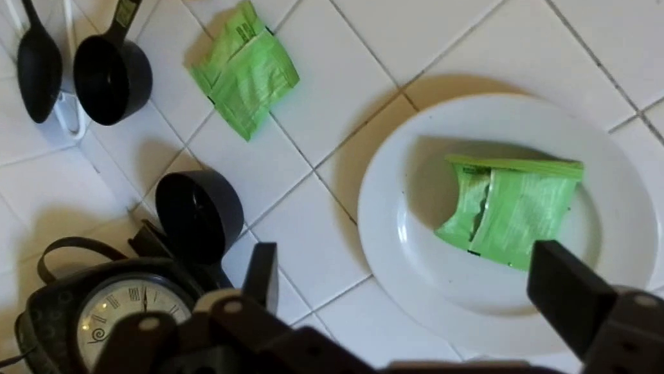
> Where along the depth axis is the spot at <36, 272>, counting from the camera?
19.3 in
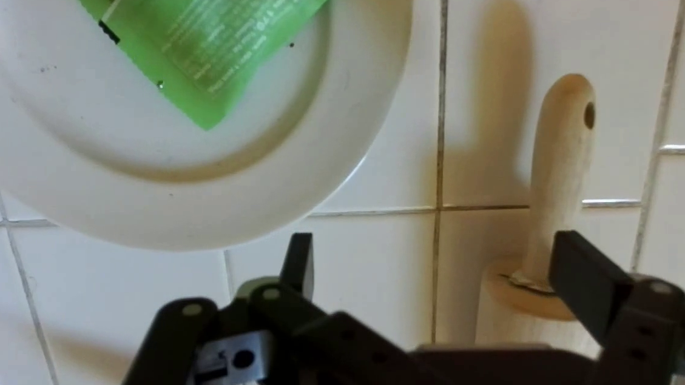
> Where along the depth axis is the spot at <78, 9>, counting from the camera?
7.8 in
